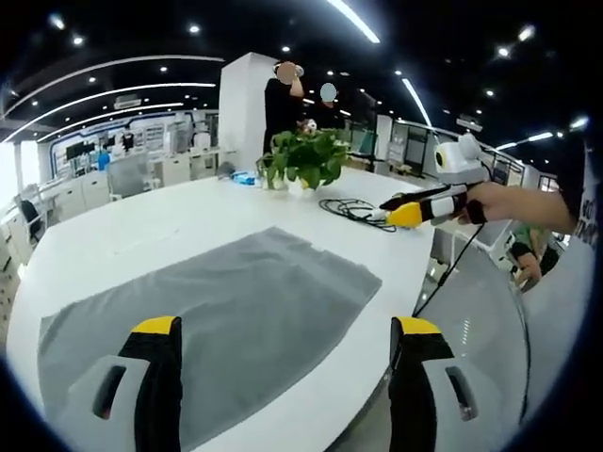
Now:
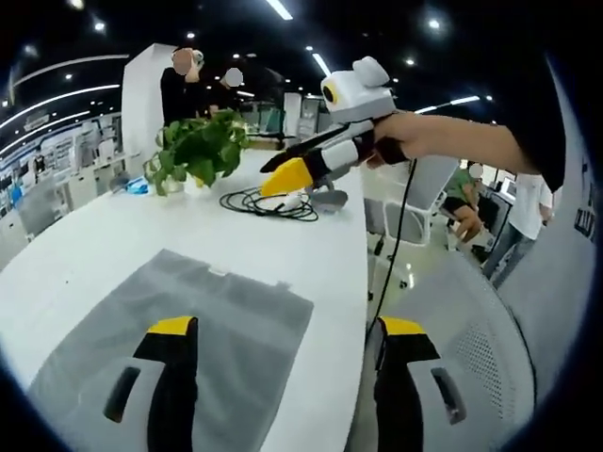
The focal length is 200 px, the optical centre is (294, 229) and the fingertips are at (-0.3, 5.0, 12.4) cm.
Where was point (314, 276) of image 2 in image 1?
[387, 266]
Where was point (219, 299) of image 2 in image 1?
[316, 264]
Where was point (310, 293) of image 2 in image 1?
[382, 275]
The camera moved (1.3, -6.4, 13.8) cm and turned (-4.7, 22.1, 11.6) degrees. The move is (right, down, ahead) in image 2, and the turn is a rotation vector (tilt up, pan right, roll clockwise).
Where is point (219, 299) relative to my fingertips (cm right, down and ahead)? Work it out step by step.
In image 1: (316, 264)
Lens distortion: too large to triangulate
Depth by eye ≈ 28.7 cm
Right of the camera ≈ -11.9 cm
Down from the camera ≈ 11.1 cm
Offset = (right, down, depth) - fingertips = (-11.9, 11.1, 28.7) - (-0.3, 5.0, 12.4) = (-11.6, 6.1, 16.3) cm
Between the fingers? no
